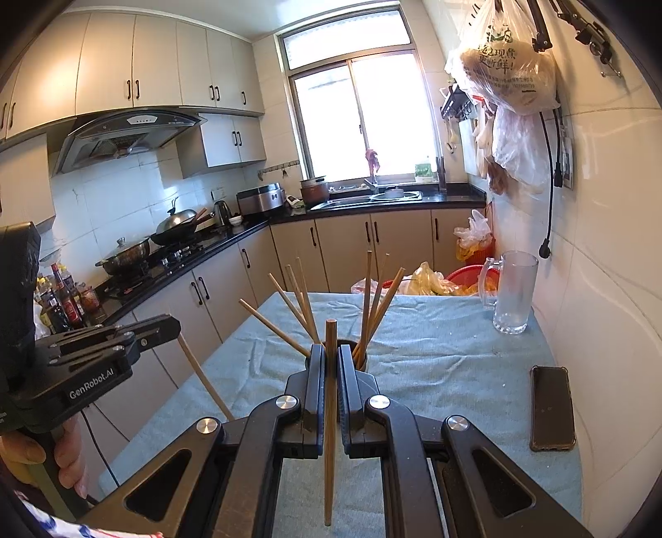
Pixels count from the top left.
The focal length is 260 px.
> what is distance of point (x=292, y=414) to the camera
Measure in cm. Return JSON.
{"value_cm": 7.3}
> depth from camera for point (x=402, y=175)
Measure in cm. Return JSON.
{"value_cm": 184.2}
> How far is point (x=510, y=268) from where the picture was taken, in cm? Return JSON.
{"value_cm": 37.2}
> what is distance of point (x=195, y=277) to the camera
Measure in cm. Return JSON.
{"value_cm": 116.0}
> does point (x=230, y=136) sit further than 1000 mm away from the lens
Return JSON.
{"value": true}
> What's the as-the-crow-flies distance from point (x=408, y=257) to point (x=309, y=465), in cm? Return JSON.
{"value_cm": 140.2}
